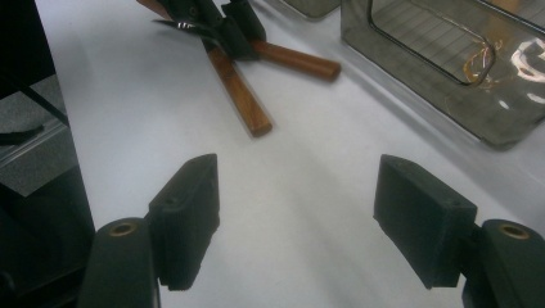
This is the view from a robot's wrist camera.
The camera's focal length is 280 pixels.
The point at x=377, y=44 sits 20.1 cm from the camera.
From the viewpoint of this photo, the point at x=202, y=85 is 24.3 cm away.
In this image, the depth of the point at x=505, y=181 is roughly 16.0 cm.
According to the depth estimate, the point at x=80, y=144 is 23.7 cm from the camera.
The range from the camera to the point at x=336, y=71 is 21.7 cm.
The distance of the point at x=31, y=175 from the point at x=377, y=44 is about 133.6 cm.
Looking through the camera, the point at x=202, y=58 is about 26.0 cm away.
